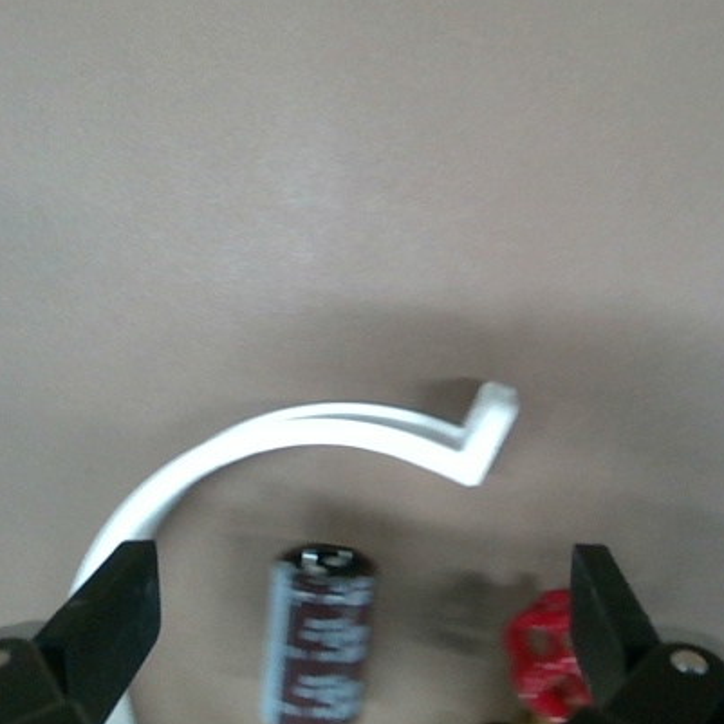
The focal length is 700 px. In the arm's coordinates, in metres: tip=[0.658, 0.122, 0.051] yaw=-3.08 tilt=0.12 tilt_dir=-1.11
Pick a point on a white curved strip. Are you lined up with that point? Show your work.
White curved strip: at (457, 452)
Going straight down, the gripper lands at: (384, 517)
Error right in the image ≈ 0.024 m
Error up in the image ≈ 0.025 m
Image right, in the arm's axes = (cos(yaw), sin(yaw)) = (cos(-3.08), sin(-3.08)) = (-0.998, -0.062)
Image up, in the arm's axes = (-sin(yaw), cos(yaw)) = (0.062, -0.998)
Move = error right × image right + error up × image up = 0.024 × (-0.998, -0.062) + 0.025 × (0.062, -0.998) = (-0.022, -0.026) m
Goal = tip + move = (0.658, 0.122) + (-0.022, -0.026) = (0.636, 0.096) m
Length of the move = √((-0.022)² + (-0.026)²) = 0.034 m
Lined up (within 0.02 m)? 0.034 ≥ 0.02, so no
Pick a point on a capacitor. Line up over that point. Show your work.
Capacitor: at (320, 580)
Going straight down, the gripper lands at: (384, 517)
Error right in the image ≈ -0.016 m
Error up in the image ≈ -0.011 m
Image right, in the arm's axes = (cos(yaw), sin(yaw)) = (cos(-3.08), sin(-3.08)) = (-0.998, -0.062)
Image up, in the arm's axes = (-sin(yaw), cos(yaw)) = (0.062, -0.998)
Move = error right × image right + error up × image up = -0.016 × (-0.998, -0.062) + (-0.011) × (0.062, -0.998) = (0.015, 0.012) m
Goal = tip + move = (0.658, 0.122) + (0.015, 0.012) = (0.673, 0.134) m
Length of the move = √(0.015² + 0.012²) = 0.019 m
Lined up before the move (within 0.02 m)? 0.019 < 0.02, so yes
